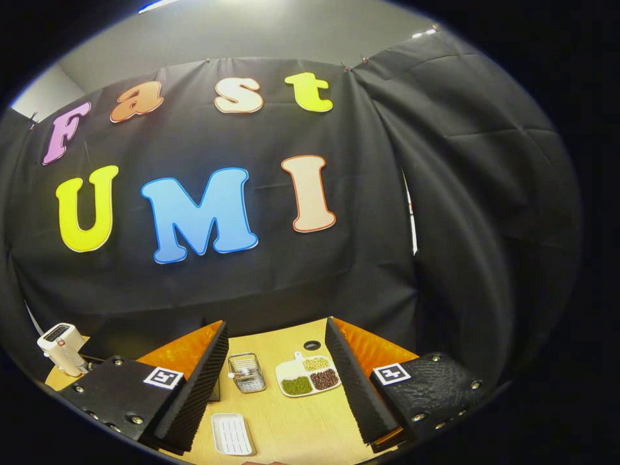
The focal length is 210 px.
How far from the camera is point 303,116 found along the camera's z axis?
0.690 metres

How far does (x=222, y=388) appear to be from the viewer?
354mm

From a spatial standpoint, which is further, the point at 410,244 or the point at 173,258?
the point at 410,244

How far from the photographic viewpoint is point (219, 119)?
57.1 cm

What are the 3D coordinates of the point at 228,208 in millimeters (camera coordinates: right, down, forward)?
(-255, -88, 613)

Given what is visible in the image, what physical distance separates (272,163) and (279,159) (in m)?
0.032

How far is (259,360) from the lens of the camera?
0.488 m

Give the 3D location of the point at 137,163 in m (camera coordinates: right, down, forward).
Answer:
(-0.542, -0.268, 0.463)

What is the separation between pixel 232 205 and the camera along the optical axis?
61.8cm

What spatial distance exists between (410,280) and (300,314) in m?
0.459

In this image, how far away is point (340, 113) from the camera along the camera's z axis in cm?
73.7

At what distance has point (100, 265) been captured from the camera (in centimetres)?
41.5

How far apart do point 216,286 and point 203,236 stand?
0.624 ft

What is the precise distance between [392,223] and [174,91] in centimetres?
101.9

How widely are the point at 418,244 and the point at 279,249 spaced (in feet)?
1.678

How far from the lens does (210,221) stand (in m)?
0.594

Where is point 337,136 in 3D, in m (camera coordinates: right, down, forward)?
(0.123, -0.425, 0.736)

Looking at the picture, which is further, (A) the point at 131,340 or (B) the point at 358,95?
(B) the point at 358,95

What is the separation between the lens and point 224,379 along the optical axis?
15.30 inches

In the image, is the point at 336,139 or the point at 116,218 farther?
the point at 336,139

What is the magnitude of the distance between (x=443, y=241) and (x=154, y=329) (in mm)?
1051
